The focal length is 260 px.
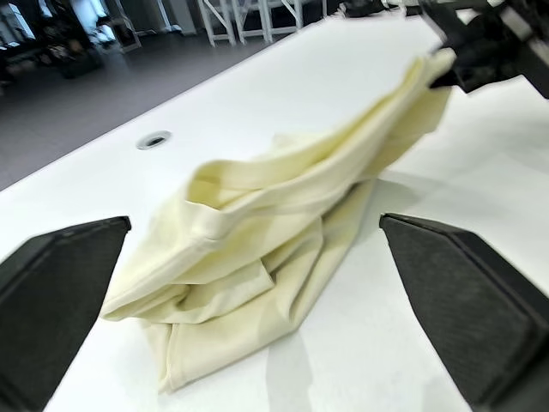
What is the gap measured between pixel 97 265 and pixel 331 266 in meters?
0.155

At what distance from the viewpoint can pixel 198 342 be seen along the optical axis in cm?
17.8

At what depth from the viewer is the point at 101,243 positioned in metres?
0.083

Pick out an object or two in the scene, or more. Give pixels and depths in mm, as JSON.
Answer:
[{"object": "T-shirt", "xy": [274, 258], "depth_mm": 206}]

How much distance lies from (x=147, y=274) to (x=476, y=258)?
0.170 meters

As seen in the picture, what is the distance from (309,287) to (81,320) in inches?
5.62

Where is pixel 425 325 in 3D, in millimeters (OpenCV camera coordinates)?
(44, 31, 75)

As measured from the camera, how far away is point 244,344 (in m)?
0.171

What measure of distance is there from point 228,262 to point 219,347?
0.183 feet

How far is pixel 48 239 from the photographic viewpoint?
0.064m

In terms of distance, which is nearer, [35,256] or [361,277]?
[35,256]

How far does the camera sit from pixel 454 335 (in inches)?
2.49

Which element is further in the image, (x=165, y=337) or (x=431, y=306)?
(x=165, y=337)

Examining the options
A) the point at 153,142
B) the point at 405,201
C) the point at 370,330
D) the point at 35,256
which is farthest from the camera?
the point at 153,142

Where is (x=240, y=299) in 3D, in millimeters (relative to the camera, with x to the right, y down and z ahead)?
(-24, 61, 191)

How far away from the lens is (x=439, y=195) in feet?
0.759

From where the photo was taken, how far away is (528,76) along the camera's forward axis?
19.2cm

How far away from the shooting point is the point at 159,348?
183mm
